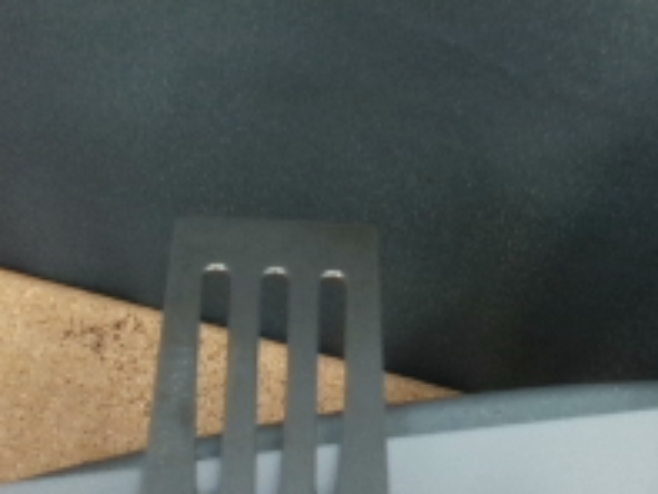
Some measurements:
[request] Which of the surface at <178, 452> and the surface at <612, 21> is at the front, depth-wise?
[reply] The surface at <178, 452>.
[request] Does the surface at <105, 175> fall at a range of less than 20 cm from the camera? Yes or no?
[reply] No.
[request] Find the distance between the surface at <419, 275> and the camera.
[reply] About 42.0 cm.
[request] How far does the camera sit from the surface at <519, 31>?
[reply] About 30.2 cm.
[request] Which has the larger depth value, the surface at <58, 338> or the surface at <636, 472>?
[reply] The surface at <58, 338>.
[request] Not the pixel distance, the real one: how far is the surface at <58, 338> from the surface at <519, 31>?
[reply] About 25.8 cm.
